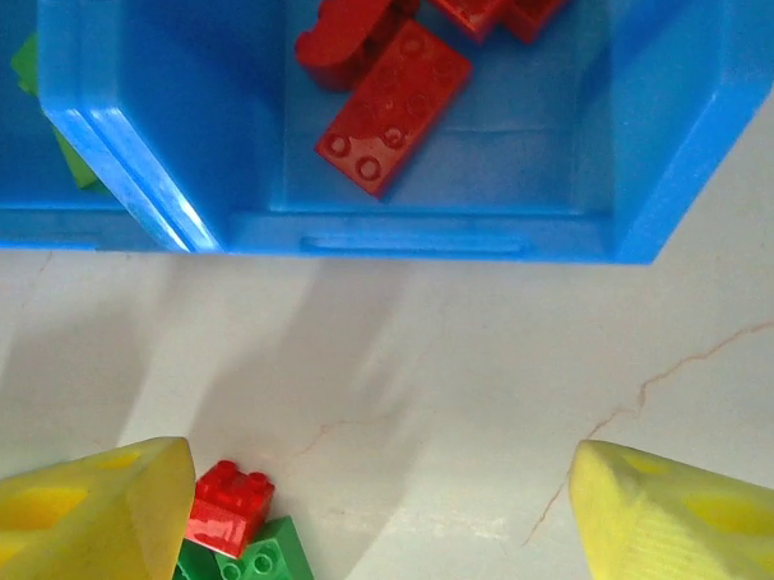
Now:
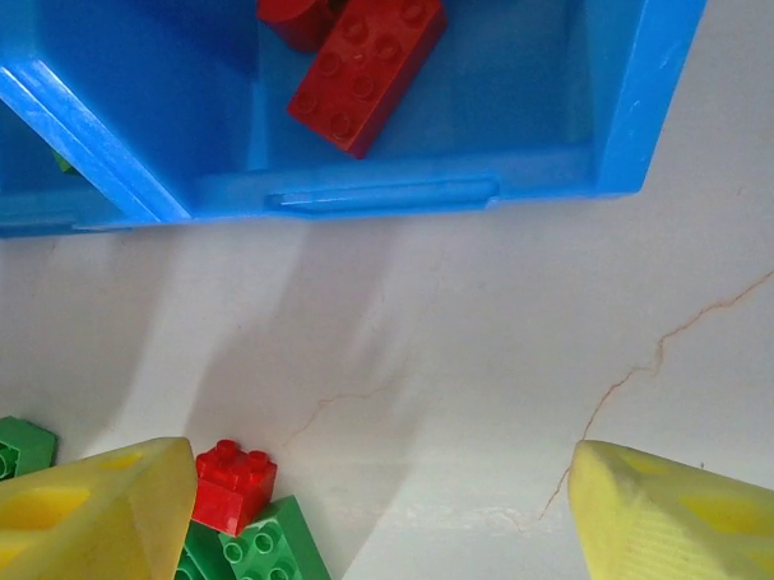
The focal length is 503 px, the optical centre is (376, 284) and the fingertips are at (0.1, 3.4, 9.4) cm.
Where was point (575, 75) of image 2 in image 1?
[589, 148]
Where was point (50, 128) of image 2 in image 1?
[107, 164]
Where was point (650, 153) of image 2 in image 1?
[668, 237]
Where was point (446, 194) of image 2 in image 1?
[472, 247]
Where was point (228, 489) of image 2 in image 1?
[228, 509]
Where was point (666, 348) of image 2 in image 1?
[647, 393]
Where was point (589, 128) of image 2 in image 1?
[608, 202]
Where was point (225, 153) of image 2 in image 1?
[253, 188]
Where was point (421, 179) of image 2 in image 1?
[451, 233]
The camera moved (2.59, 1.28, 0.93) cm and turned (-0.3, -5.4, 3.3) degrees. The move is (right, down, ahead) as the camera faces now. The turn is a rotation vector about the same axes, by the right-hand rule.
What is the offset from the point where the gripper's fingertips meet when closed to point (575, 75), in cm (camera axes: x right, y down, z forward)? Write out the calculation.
In image 1: (589, 148)
Lens distortion: small
With the camera's turn undone = (589, 148) rotated by (0.3, 5.4, -3.3) degrees = (639, 125)
Disparity in x = 639 - 575 = 64 px
Pixels from centre = 639 - 376 = 263 px
Depth = (focal length × move right - pixels from centre × move ahead) / disparity = (503 × 2.59 - 263 × 0.93) / 64 = (1302.77 - 244.59) / 64 = 1058.18 / 64 = 16.5 cm
Right of the camera ≈ 6.7 cm
Down from the camera ≈ -7.0 cm
Offset = (right, down, depth) - fingertips = (6.7, -7.0, 16.5) - (0.1, 3.4, 9.4) = (6.6, -10.4, 7.1) cm
Between the fingers? no
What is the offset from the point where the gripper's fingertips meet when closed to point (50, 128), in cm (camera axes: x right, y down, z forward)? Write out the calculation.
In image 1: (107, 164)
Lens distortion: small
With the camera's turn undone = (107, 164) rotated by (0.3, 5.4, -3.3) degrees = (159, 180)
Disparity in x = 159 - 50 = 109 px
Pixels from centre = 159 - 376 = -217 px
Depth = (focal length × move right - pixels from centre × move ahead) / disparity = (503 × 2.59 - (-217) × 0.93) / 109 = (1302.77 - (-201.81)) / 109 = 1504.58 / 109 = 13.8 cm
Right of the camera ≈ -9.1 cm
Down from the camera ≈ -4.3 cm
Offset = (right, down, depth) - fingertips = (-9.1, -4.3, 13.8) - (0.1, 3.4, 9.4) = (-9.2, -7.7, 4.4) cm
Between the fingers? no
